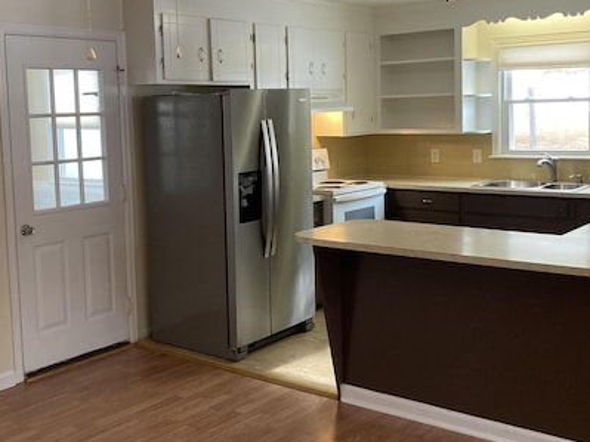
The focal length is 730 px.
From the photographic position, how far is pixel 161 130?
4493 millimetres

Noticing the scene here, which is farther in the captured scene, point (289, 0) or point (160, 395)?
point (289, 0)

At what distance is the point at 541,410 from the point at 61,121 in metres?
2.98

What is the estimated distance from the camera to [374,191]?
544cm

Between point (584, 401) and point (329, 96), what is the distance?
10.5 ft

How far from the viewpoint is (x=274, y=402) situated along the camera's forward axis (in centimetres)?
376

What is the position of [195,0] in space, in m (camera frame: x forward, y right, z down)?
(4.36, -0.61, -1.35)

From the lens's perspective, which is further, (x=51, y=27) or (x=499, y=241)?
(x=51, y=27)

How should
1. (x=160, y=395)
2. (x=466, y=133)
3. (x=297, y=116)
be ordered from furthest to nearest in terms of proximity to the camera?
(x=466, y=133) → (x=297, y=116) → (x=160, y=395)

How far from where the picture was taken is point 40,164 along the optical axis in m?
4.12

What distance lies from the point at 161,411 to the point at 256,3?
268cm

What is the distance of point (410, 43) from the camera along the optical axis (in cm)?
600

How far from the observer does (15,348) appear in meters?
4.10

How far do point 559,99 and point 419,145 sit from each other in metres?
1.21

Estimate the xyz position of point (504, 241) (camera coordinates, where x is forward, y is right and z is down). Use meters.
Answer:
(3.14, 0.90, 0.09)

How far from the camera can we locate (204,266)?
4.41 metres

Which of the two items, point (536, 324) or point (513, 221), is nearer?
point (536, 324)

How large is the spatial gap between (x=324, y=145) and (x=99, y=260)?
230 cm

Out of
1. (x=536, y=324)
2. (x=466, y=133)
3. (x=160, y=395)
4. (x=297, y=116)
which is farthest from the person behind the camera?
(x=466, y=133)

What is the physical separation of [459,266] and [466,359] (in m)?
0.42

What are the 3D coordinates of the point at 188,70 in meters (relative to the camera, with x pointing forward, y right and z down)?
(4.38, -0.65, -0.92)

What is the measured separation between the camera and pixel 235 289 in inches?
169

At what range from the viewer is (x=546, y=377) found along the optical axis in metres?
3.07
